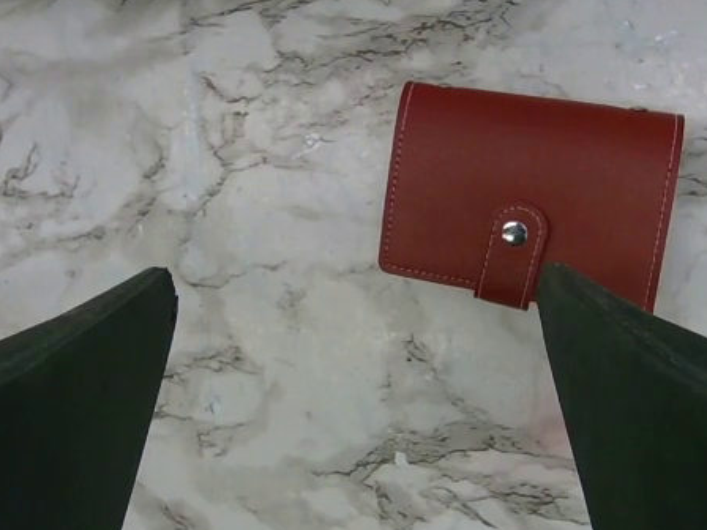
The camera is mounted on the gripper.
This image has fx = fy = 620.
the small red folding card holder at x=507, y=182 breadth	10 cm
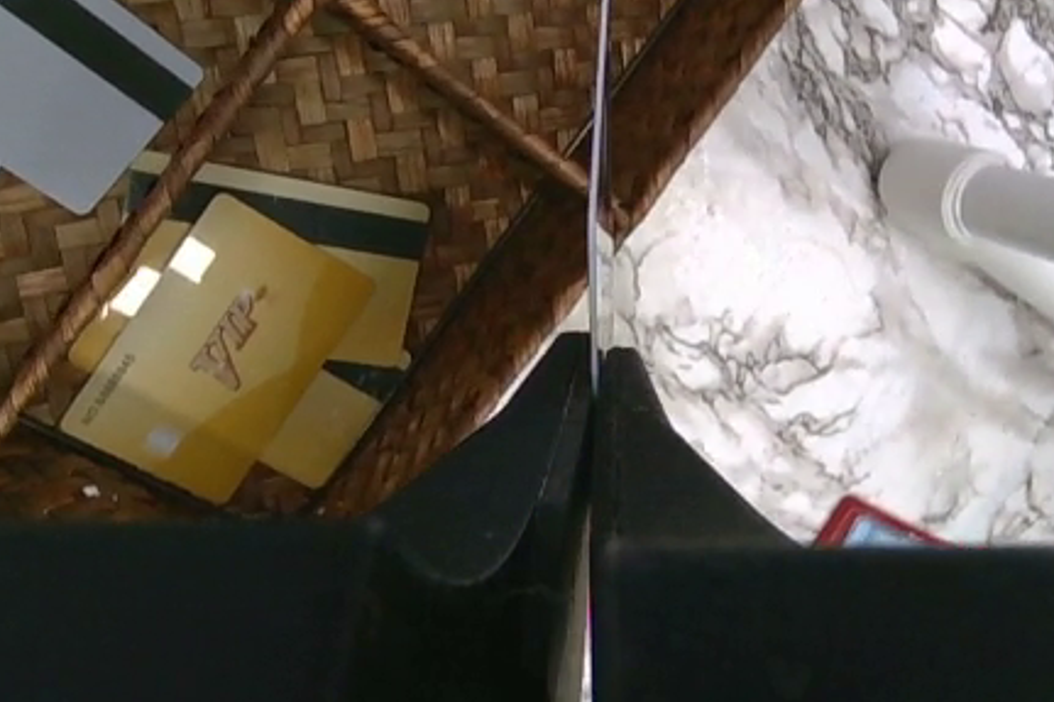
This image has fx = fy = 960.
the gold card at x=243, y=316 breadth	5 cm
